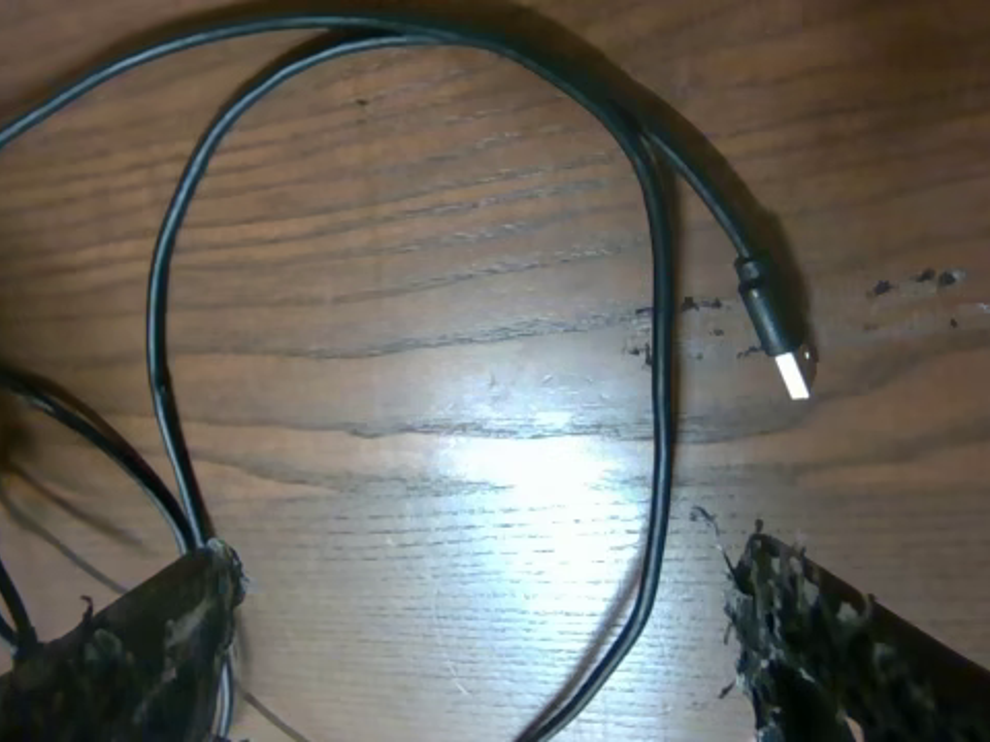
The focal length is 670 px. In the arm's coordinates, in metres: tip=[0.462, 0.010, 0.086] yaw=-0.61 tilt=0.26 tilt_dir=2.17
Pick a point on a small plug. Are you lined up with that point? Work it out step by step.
Small plug: pixel (776, 326)
Where the gripper would land: (554, 385)
Offset right in the picture ~ 0.051 m
Offset up in the picture ~ 0.023 m
Picture right, in the arm's axes = (cos(yaw), sin(yaw)) = (cos(-0.61), sin(-0.61)) = (0.820, -0.573)
Picture up, in the arm's axes = (-sin(yaw), cos(yaw)) = (0.573, 0.820)
Move = offset right * picture right + offset up * picture up = 0.051 * (0.820, -0.573) + 0.023 * (0.573, 0.820) = (0.055, -0.010) m
Goal = tip + move = (0.462, 0.010) + (0.055, -0.010) = (0.517, 0.000) m
Distance to move = sqrt(0.055**2 + (-0.010)**2) = 0.056 m
Lined up (within 0.02 m)? 0.056 >= 0.02, so no
